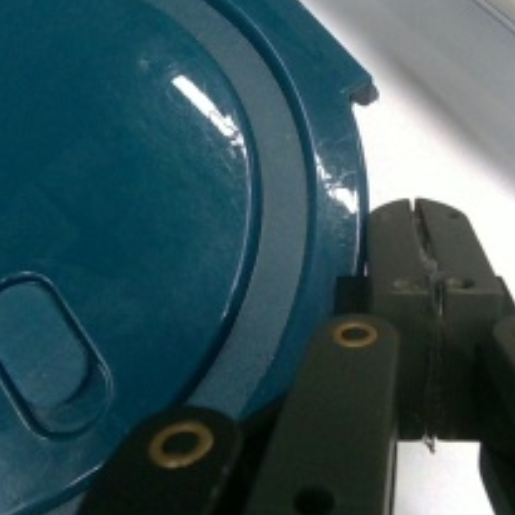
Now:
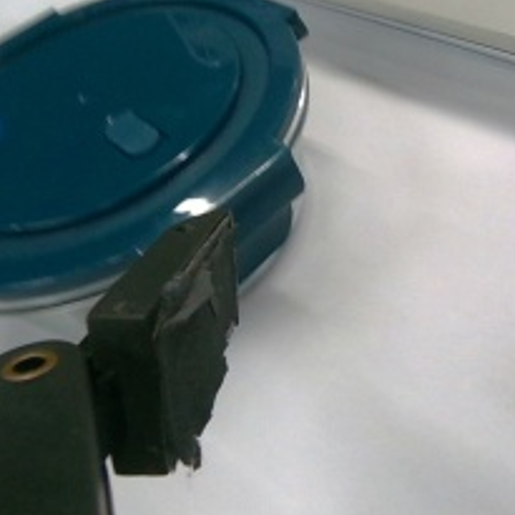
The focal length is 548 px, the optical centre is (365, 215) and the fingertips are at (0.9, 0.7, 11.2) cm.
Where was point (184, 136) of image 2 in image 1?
[140, 391]
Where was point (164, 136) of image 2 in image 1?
[97, 374]
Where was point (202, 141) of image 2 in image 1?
[172, 404]
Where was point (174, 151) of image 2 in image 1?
[126, 429]
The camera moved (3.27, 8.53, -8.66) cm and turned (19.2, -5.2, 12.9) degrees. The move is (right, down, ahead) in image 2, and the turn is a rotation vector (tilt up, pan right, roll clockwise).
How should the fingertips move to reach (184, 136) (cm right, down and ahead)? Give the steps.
Same point in image 1: (140, 391)
Lens distortion: small
Without the rotation = (140, 391) rotated by (-19.2, 5.2, -12.9) degrees = (232, 669)
Shift in y = 669 - 136 = 533 px
Pixels from centre = 669 - 215 = 454 px
Depth = (focal length × move down - pixels from centre × move ahead) / shift = (548 × 8.53 - 454 × (-8.66)) / 533 = (4674.44 - (-3931.64)) / 533 = 8606.08 / 533 = 16.1 cm
Right of the camera = (x - centre x) × depth / focal length = (184 - 365) × 16.1 / 548 = -5.3 cm
Down from the camera = (y - centre y) × depth / focal length = (136 - 215) × 16.1 / 548 = -2.3 cm
Offset = (right, down, depth) - fingertips = (-5.3, -2.3, 16.1) - (0.9, 0.7, 11.2) = (-6.2, -3.0, 4.9) cm
Is that point where the fingertips would close? no
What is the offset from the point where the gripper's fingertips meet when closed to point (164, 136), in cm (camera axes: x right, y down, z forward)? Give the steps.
Same point in image 1: (97, 374)
Lens distortion: small
Without the rotation = (97, 374) rotated by (-19.2, 5.2, -12.9) degrees = (182, 655)
Shift in y = 655 - 136 = 519 px
Pixels from centre = 655 - 215 = 440 px
Depth = (focal length × move down - pixels from centre × move ahead) / shift = (548 × 8.53 - 440 × (-8.66)) / 519 = (4674.44 - (-3810.4)) / 519 = 8484.84 / 519 = 16.3 cm
Right of the camera = (x - centre x) × depth / focal length = (164 - 365) × 16.3 / 548 = -6.0 cm
Down from the camera = (y - centre y) × depth / focal length = (136 - 215) × 16.3 / 548 = -2.3 cm
Offset = (right, down, depth) - fingertips = (-6.0, -2.3, 16.3) - (0.9, 0.7, 11.2) = (-6.9, -3.0, 5.1) cm
Is that point where the fingertips would close? no
